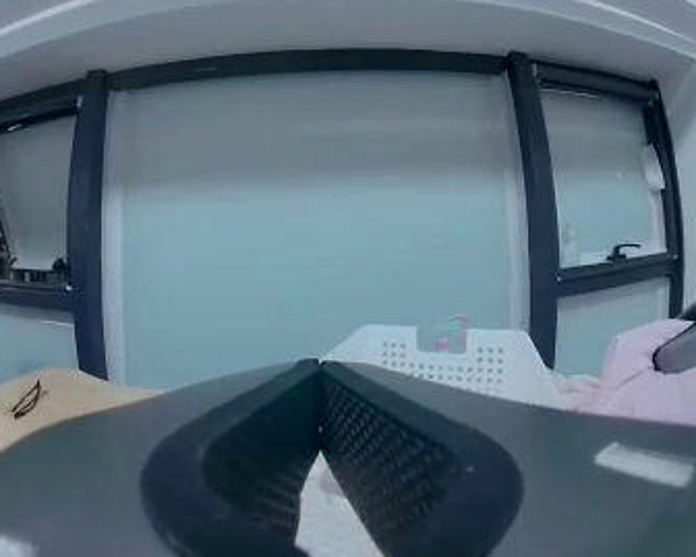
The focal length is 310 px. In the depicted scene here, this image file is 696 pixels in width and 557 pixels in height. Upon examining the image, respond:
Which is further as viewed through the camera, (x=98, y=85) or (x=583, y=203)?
(x=583, y=203)

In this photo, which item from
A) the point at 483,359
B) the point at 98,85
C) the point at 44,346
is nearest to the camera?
the point at 483,359

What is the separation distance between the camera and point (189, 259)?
1068 millimetres

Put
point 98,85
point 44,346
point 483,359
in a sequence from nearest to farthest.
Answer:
point 483,359
point 98,85
point 44,346

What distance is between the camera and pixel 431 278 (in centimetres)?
115.9

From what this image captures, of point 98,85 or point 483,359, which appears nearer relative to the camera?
point 483,359

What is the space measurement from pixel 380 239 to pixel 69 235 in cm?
117.6

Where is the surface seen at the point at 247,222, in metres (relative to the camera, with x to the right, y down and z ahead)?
(-0.360, -0.194, 1.070)

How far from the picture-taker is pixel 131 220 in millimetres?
1026

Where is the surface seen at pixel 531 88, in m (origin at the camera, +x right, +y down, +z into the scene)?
(0.744, -0.708, 0.999)

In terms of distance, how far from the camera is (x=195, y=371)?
1.12 meters

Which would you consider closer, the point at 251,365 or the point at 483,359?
the point at 483,359

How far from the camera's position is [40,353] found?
3.452 ft

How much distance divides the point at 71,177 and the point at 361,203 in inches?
44.19

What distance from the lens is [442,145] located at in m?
1.10

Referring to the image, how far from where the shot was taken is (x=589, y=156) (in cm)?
115.8

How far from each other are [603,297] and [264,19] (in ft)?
5.67

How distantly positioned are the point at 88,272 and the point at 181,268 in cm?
36.1

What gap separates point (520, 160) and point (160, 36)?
142.4 cm

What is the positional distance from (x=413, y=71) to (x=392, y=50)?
0.12 meters

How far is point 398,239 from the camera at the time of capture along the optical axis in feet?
3.70

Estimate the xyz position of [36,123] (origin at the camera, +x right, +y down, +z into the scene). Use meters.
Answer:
(-1.370, -0.616, 0.872)

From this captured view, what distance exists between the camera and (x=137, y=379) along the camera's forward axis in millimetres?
1108
